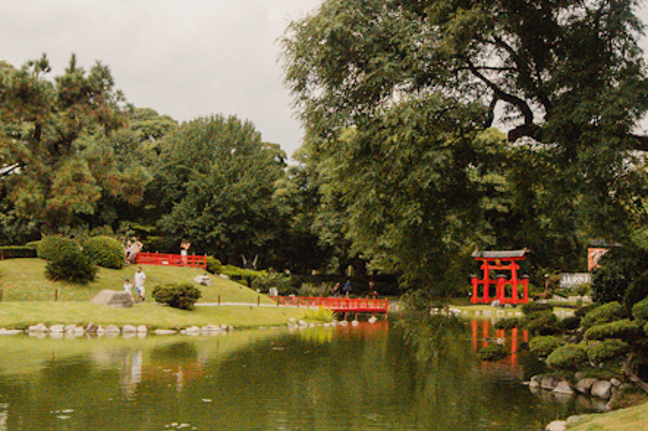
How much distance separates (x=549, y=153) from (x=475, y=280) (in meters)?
31.6

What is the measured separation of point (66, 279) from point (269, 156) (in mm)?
24874

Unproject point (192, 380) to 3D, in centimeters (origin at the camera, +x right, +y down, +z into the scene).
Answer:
(-282, 355, 1621)

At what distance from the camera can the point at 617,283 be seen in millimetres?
21840

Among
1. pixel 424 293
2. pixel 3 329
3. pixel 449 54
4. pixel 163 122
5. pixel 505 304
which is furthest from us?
pixel 163 122

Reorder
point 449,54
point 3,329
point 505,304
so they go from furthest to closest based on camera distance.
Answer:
point 505,304 > point 3,329 > point 449,54

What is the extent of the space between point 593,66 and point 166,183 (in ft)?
144

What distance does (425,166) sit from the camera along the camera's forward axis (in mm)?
11162

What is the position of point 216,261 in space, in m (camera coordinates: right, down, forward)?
(-6.31, 2.70, 43.79)

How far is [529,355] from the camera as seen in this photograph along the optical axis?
921 inches

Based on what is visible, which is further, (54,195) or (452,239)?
(54,195)

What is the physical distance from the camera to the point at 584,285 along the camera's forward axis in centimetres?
4053

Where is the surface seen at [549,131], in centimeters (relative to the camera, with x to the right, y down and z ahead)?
(356, -133, 1155)

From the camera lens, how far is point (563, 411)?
13.3 metres

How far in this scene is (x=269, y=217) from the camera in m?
51.8

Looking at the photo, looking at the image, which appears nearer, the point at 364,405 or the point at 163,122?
the point at 364,405

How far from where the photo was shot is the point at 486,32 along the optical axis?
38.1 feet

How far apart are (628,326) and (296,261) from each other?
143ft

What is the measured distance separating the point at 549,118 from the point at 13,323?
67.8 feet

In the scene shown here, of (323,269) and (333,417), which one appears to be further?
(323,269)

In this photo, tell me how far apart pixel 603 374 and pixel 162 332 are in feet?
56.2

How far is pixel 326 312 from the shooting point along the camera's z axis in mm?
35847

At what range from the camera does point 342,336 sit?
2872 cm
